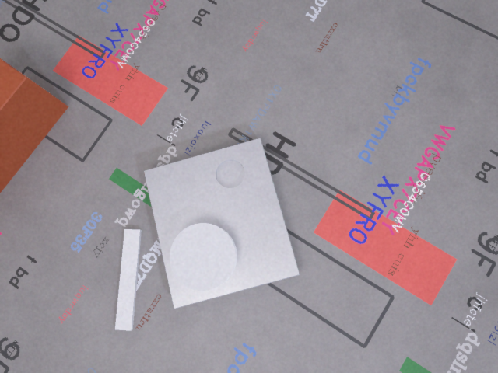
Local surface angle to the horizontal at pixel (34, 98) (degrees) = 90 degrees
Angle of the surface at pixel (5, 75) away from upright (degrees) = 90 degrees
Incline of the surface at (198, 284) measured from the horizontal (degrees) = 0 degrees
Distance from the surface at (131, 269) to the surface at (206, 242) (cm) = 7cm
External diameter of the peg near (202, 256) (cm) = 5cm
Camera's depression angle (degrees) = 79 degrees
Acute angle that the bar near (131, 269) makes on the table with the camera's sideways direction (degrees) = 88 degrees
